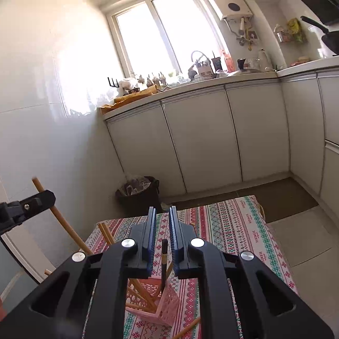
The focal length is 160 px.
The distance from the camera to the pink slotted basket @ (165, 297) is 189 millimetres.
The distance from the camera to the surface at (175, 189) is 1125 millimetres.
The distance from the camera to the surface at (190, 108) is 904 millimetres.
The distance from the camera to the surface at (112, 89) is 1181 millimetres.
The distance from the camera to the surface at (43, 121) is 506 millimetres.
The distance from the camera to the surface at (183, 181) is 1089 millimetres.
